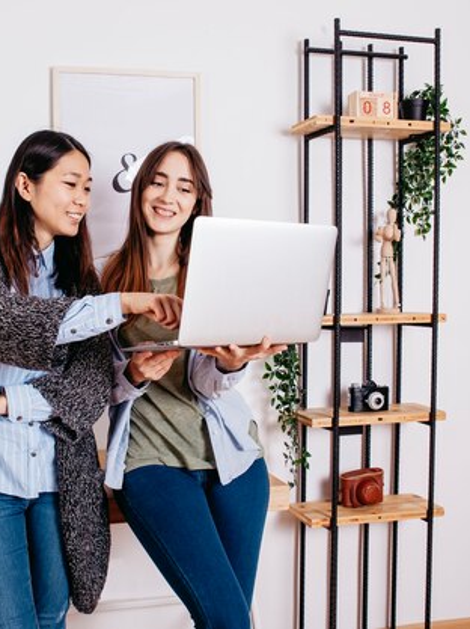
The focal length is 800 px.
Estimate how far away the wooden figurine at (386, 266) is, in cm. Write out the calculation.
Edges: (388, 207), (388, 312)
Physical size ≈ 31.6 cm
Size in pixels = 312 − 207 = 105 px
Distance from the camera = focal length × physical size ÷ size in pixels = 800 × 31.6 ÷ 105 = 240.8 cm
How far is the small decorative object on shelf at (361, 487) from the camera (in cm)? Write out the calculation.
Edges: (339, 486), (384, 486)
Physical size ≈ 13.4 cm
Size in pixels = 384 − 339 = 45 px
Distance from the camera = focal length × physical size ÷ size in pixels = 800 × 13.4 ÷ 45 = 238.2 cm
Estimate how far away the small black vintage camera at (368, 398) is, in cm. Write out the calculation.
Edges: (348, 396), (389, 396)
Physical size ≈ 12.3 cm
Size in pixels = 389 − 348 = 41 px
Distance from the camera = focal length × physical size ÷ size in pixels = 800 × 12.3 ÷ 41 = 240.0 cm
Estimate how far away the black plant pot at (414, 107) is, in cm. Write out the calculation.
Edges: (399, 108), (427, 108)
Physical size ≈ 8.3 cm
Size in pixels = 427 − 399 = 28 px
Distance from the camera = focal length × physical size ÷ size in pixels = 800 × 8.3 ÷ 28 = 237.1 cm
